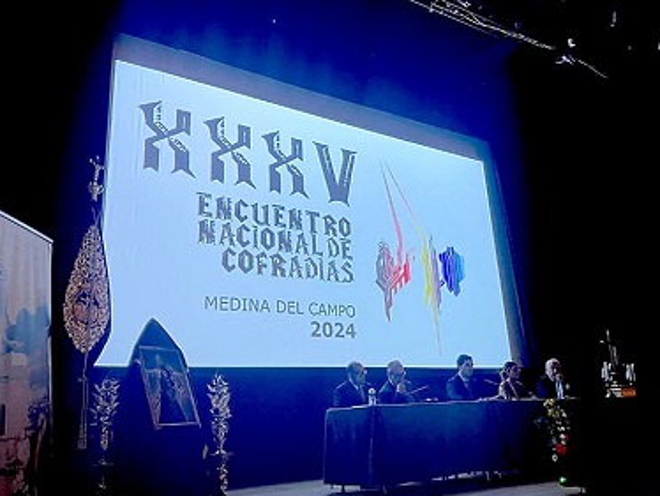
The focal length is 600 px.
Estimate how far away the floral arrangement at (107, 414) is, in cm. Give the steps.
Endpoints: (109, 377), (102, 451)
True size ~ 38.2 cm
Size in the image = sqrt((109 - 102)**2 + (451 - 377)**2) = 74 px
Distance from the camera = focal length * true size / size in the image = 600 * 38.2 / 74 = 309.7 cm
